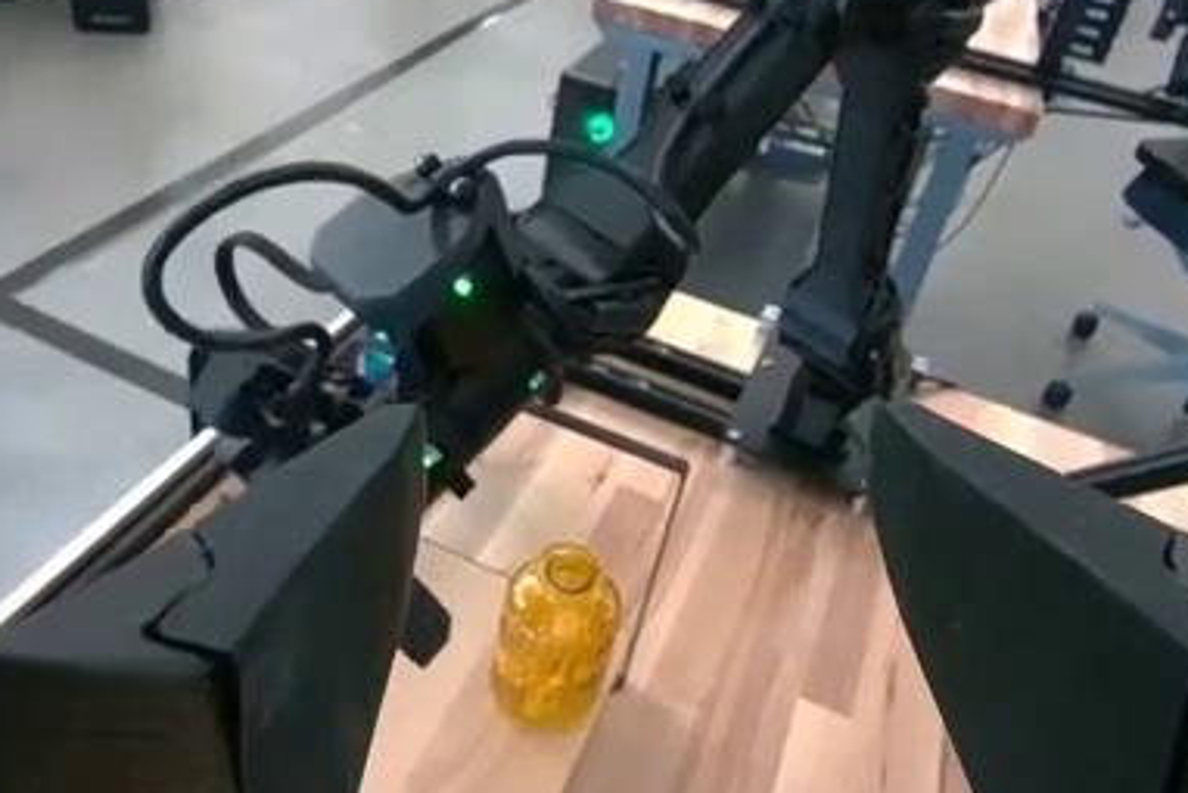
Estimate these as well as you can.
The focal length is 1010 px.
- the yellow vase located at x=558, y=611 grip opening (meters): 0.06
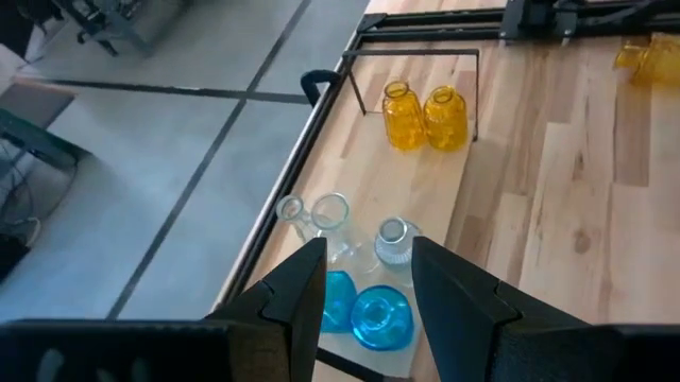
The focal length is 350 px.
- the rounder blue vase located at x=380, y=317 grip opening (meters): 0.06
